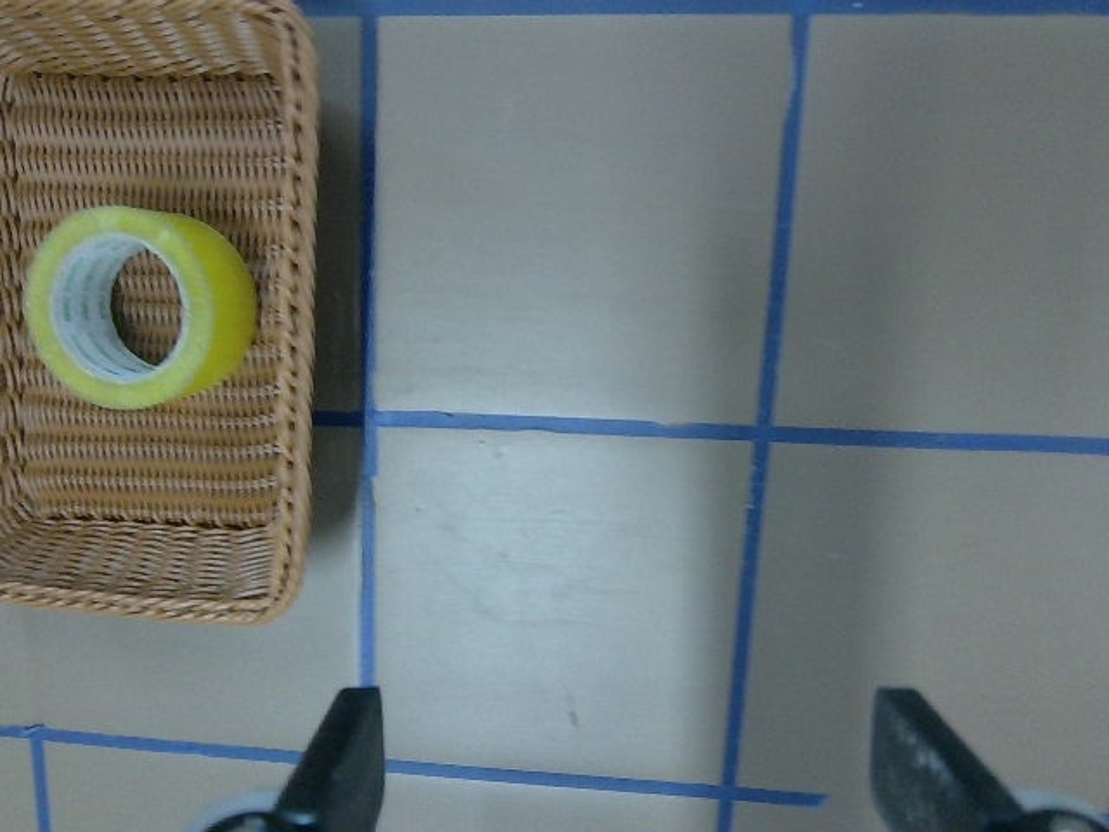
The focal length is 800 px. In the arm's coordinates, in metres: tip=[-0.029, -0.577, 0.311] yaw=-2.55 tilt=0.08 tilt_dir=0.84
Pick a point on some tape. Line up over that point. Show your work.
Tape: pixel (78, 260)
Spot straight below the gripper: (624, 442)
Offset right in the image ~ -0.300 m
Offset up in the image ~ 0.113 m
Image right, in the arm's axes = (cos(yaw), sin(yaw)) = (cos(-2.55), sin(-2.55)) = (-0.830, -0.558)
Image up, in the arm's axes = (-sin(yaw), cos(yaw)) = (0.558, -0.830)
Move = offset right * image right + offset up * image up = -0.300 * (-0.830, -0.558) + 0.113 * (0.558, -0.830) = (0.312, 0.074) m
Goal = tip + move = (-0.029, -0.577) + (0.312, 0.074) = (0.283, -0.503) m
Distance to move = sqrt(0.312**2 + 0.074**2) = 0.321 m
Lined up before moving (within 0.02 m)? 0.321 >= 0.02, so no
